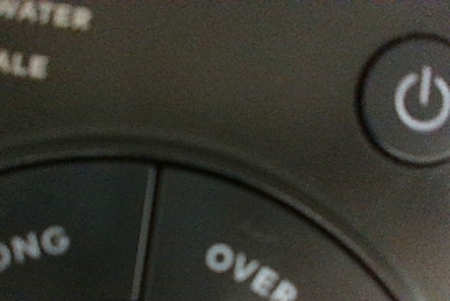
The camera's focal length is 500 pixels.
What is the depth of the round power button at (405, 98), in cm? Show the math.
Actual size ≈ 1.1 cm
Opposite edges: (405, 43), (405, 157)
Size in pixels = 157 − 43 = 114 px
Distance = focal length × actual size ÷ size in pixels = 500 × 1.1 ÷ 114 = 4.8 cm
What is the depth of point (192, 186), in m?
0.045
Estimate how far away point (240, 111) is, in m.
0.046
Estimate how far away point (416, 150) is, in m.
0.047
